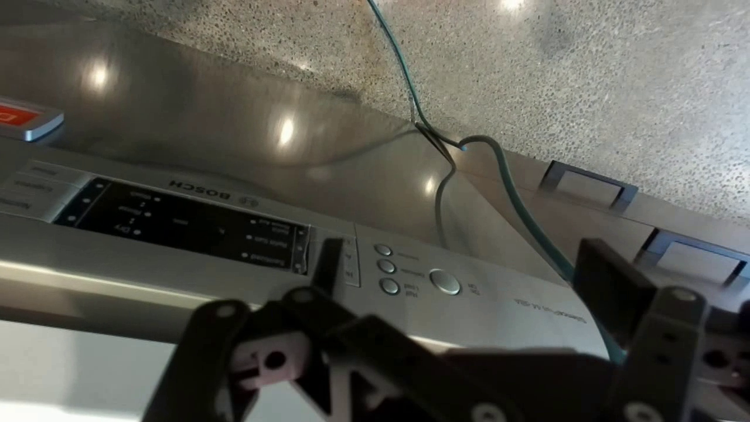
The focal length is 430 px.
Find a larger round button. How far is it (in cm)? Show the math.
Position in the image: (445, 282)
Edges: (430, 272), (460, 291)
Span in the image = sqrt((460 - 430)^2 + (291 - 272)^2) = 36 px
Physical span ≈ 2.2 cm
Distance from the camera = focal length * physical span / span in the image = 430 * 2.2 / 36 = 26.3 cm
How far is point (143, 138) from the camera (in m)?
0.347
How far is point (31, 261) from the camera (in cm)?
17.9
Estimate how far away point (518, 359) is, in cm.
9.4
